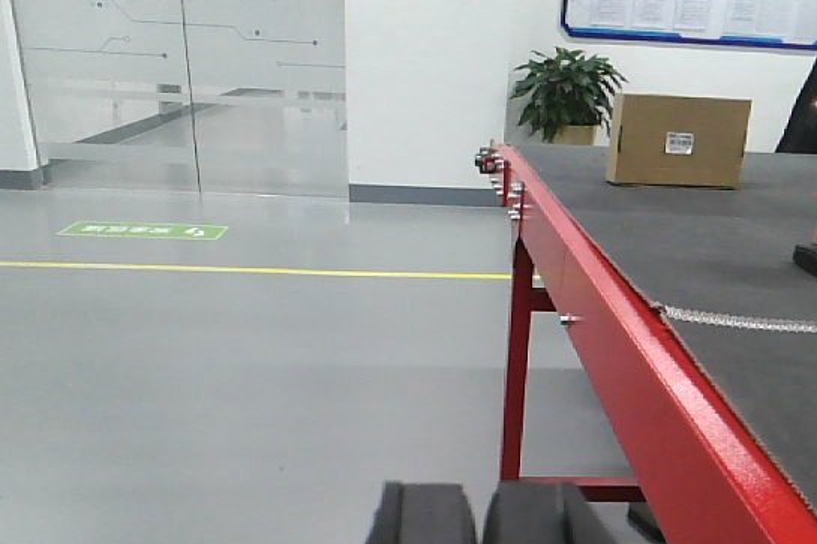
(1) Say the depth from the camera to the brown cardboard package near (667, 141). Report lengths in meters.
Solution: 1.115 meters, roughly.
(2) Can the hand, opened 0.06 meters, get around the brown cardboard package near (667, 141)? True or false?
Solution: false
